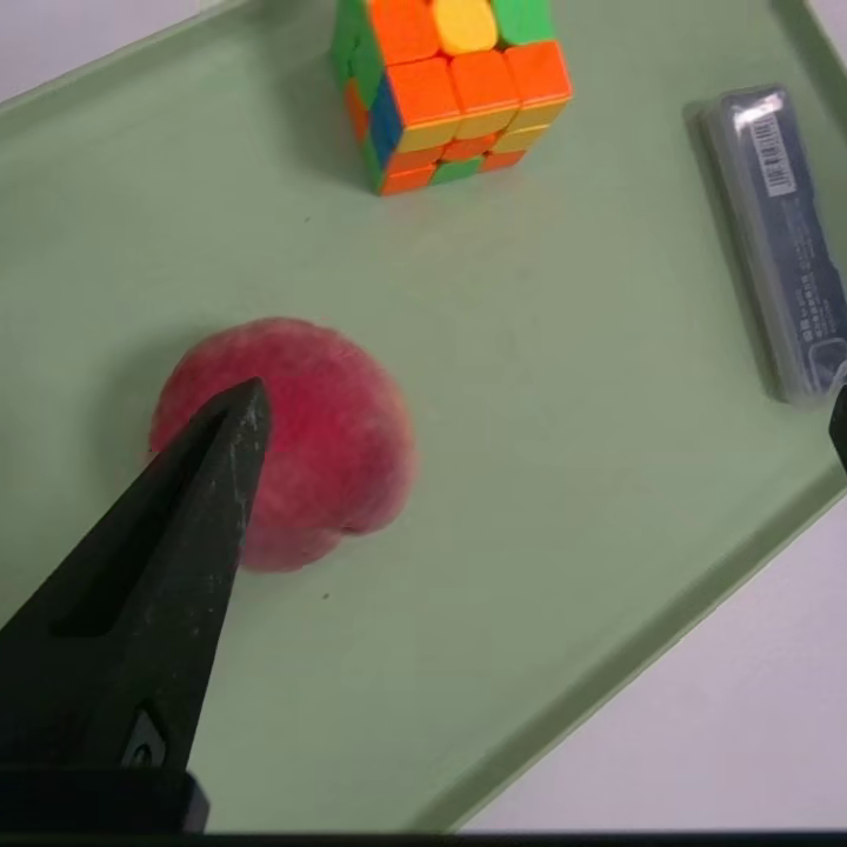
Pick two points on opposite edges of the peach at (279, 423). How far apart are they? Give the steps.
True size ~ 6.6 cm
Opposite edges: (210, 336), (365, 532)
Apparent size = sqrt((365 - 210)**2 + (532 - 336)**2) = 250 px
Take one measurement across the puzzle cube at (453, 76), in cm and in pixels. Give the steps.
True size ~ 7.4 cm
Opposite edges: (345, 102), (561, 51)
Apparent size = sqrt((561 - 345)**2 + (102 - 51)**2) = 222 px
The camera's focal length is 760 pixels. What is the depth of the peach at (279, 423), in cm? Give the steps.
Distance from the camera = focal length * true size / apparent size = 760 * 6.6 / 250 = 20.1 cm
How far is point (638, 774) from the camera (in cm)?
28.0
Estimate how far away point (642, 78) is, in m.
0.299
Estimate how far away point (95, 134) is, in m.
0.242
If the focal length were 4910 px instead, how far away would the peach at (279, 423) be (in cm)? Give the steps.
Distance from the camera = focal length * true size / apparent size = 4910 * 6.6 / 250 = 129.6 cm
